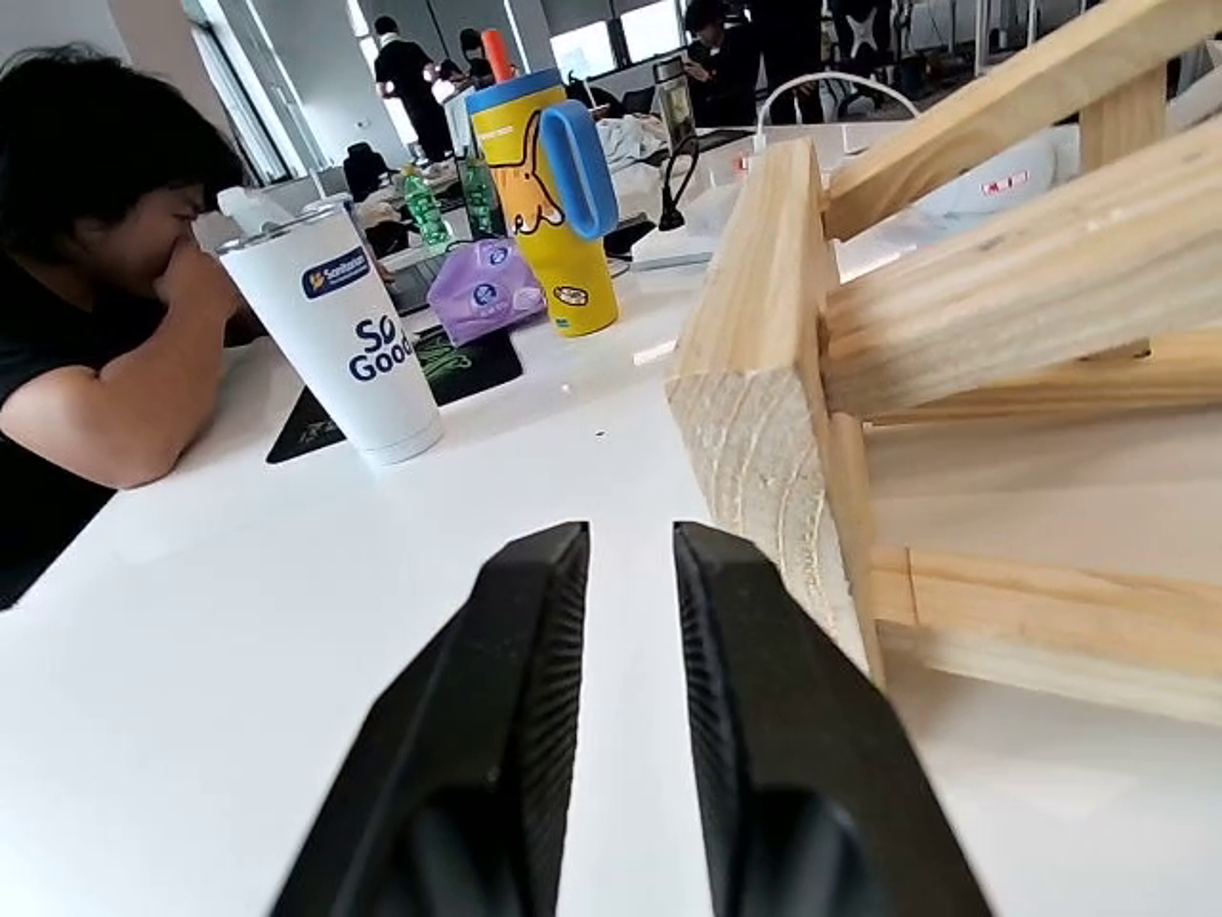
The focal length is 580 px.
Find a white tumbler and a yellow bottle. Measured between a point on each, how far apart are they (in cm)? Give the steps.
White tumbler: pixel (308, 277), depth: about 36.3 cm
Yellow bottle: pixel (537, 134), depth: about 47.1 cm
Difference across the image: about 20.3 cm
Depth difference = 47.1 - 36.3 = 10.8 cm
Straight-line distance = sqrt(difference across the image^2 + depth difference^2) = sqrt(20.3^2 + 10.8^2) = 23.0 cm
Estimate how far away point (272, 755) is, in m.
0.241
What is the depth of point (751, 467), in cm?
11.6
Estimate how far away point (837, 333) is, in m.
0.141
